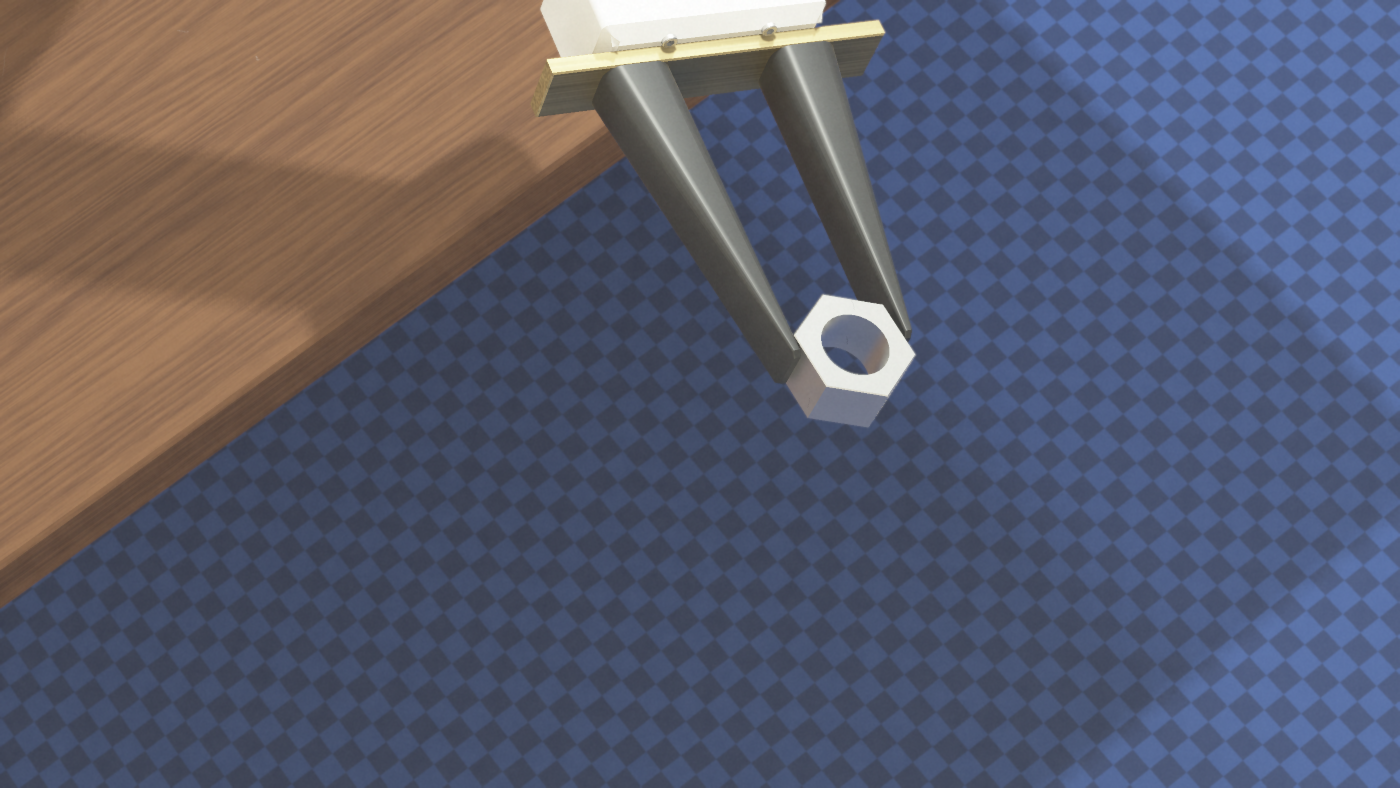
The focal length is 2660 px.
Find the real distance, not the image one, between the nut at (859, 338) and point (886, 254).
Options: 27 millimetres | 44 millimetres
27 millimetres
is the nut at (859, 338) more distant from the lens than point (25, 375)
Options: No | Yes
No
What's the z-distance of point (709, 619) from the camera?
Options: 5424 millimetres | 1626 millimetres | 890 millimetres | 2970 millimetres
1626 millimetres
